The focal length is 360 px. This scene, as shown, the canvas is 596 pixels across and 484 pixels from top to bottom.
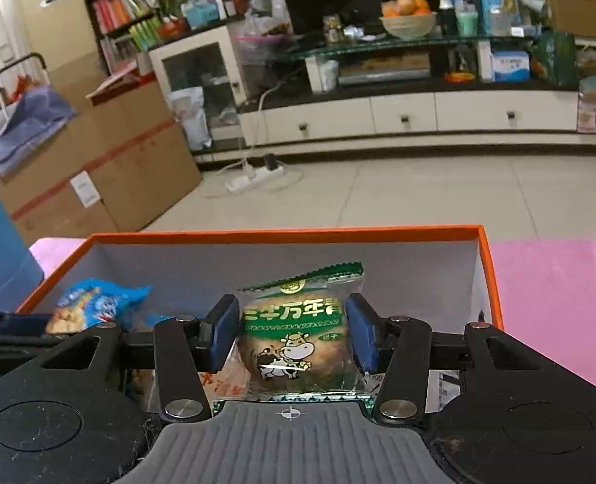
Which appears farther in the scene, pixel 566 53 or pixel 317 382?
pixel 566 53

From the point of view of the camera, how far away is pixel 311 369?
11.7 centimetres

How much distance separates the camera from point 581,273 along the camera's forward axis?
0.238 metres

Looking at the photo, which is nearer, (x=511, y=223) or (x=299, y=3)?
(x=511, y=223)

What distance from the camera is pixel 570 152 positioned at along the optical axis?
1107 mm

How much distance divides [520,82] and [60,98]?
6.183 ft

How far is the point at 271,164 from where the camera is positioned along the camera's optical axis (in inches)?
57.86

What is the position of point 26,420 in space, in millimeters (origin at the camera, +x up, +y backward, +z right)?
(-33, -45, -48)

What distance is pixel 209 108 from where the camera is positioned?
1.666 meters

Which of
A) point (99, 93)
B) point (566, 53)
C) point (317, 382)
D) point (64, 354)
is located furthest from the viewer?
point (99, 93)

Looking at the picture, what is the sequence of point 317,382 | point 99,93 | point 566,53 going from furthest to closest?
1. point 99,93
2. point 566,53
3. point 317,382

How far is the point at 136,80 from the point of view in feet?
5.016

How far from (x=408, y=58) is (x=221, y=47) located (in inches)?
31.49

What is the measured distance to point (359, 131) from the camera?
4.396 feet

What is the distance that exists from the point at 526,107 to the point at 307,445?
1376 mm

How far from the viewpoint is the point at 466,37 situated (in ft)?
3.449

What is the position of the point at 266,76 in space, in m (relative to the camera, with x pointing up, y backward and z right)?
(0.741, -1.518, -0.141)

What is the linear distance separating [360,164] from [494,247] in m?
1.151

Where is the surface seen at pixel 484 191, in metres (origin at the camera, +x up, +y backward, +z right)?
(0.157, -1.067, 0.606)

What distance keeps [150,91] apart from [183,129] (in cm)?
27.6

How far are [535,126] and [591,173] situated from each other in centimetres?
27.8

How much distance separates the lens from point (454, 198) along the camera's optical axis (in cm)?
107.6

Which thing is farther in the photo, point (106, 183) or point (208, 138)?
point (208, 138)
